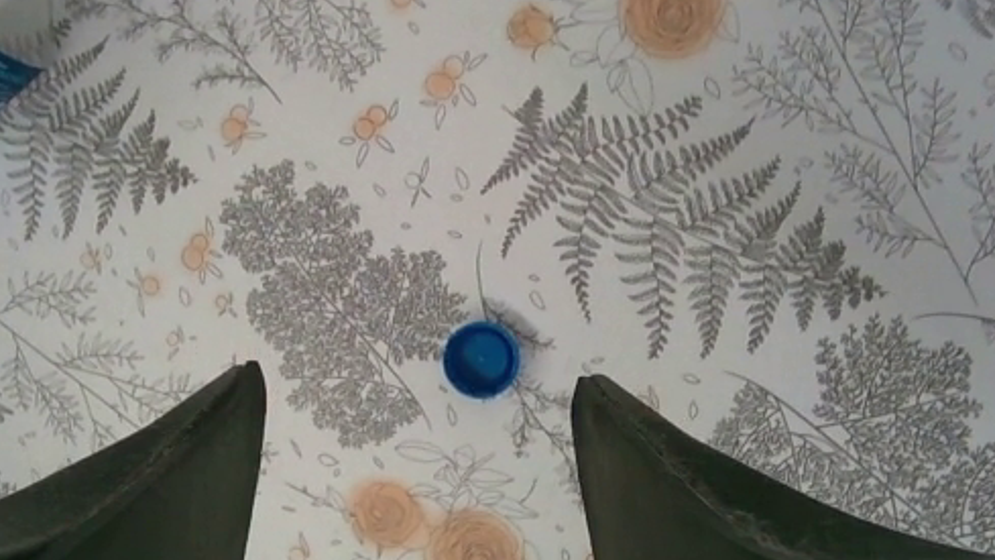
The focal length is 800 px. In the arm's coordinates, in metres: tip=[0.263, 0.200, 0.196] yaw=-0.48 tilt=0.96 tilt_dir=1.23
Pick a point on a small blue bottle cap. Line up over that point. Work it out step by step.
Small blue bottle cap: pixel (479, 359)
Where the gripper would land: (511, 364)
Offset right in the image ≈ -0.014 m
Offset up in the image ≈ 0.002 m
Image right, in the arm's axes = (cos(yaw), sin(yaw)) = (cos(-0.48), sin(-0.48)) = (0.887, -0.462)
Image up, in the arm's axes = (-sin(yaw), cos(yaw)) = (0.462, 0.887)
Move = offset right × image right + offset up × image up = -0.014 × (0.887, -0.462) + 0.002 × (0.462, 0.887) = (-0.011, 0.008) m
Target = tip + move = (0.263, 0.200) + (-0.011, 0.008) = (0.252, 0.208) m
Length of the move = √((-0.011)² + 0.008²) = 0.014 m
Lined up to begin with (within 0.02 m)? 0.014 < 0.02, so yes
